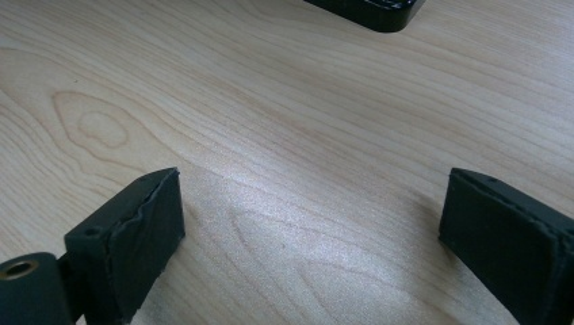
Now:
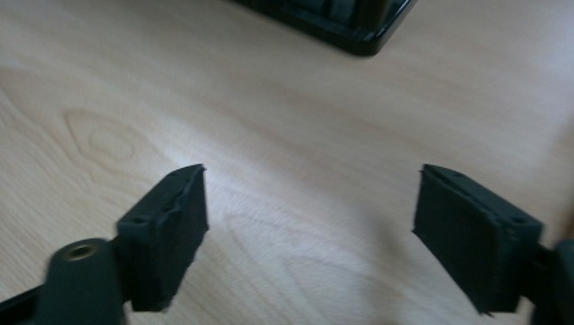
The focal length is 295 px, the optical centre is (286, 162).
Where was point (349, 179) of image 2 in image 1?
[375, 170]
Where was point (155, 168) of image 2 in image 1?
[151, 156]
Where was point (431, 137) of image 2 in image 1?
[469, 122]
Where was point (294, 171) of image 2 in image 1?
[310, 160]
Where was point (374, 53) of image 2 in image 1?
[401, 28]
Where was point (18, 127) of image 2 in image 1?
[0, 110]
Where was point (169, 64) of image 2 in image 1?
[169, 41]
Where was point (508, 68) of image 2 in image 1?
[559, 42]
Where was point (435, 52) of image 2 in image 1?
[470, 25]
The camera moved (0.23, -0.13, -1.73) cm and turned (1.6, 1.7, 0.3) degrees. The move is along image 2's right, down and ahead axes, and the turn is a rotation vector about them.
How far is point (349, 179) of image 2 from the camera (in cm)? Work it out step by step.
Same point in image 1: (375, 170)
Lens distortion: small
With the camera's turn undone = (375, 170) rotated by (-1.6, -1.7, -0.3) degrees = (366, 178)
Shift in x = 366 - 349 = 17 px
Pixels from centre = 366 - 286 = 80 px
Depth = (focal length * move right - pixels from centre * move ahead) / shift = (295 * 0.23 - 80 * (-1.73)) / 17 = (67.85 - (-138.4)) / 17 = 206.25 / 17 = 12.1 cm
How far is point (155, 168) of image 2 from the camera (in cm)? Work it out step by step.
Same point in image 1: (151, 156)
Lens distortion: small
With the camera's turn undone = (151, 156) rotated by (-1.6, -1.7, -0.3) degrees = (140, 165)
Shift in x = 140 - 155 = -15 px
Pixels from centre = 140 - 286 = -146 px
Depth = (focal length * move right - pixels from centre * move ahead) / shift = (295 * 0.23 - (-146) * (-1.73)) / (-15) = (67.85 - 252.58) / (-15) = -184.73 / (-15) = 12.3 cm
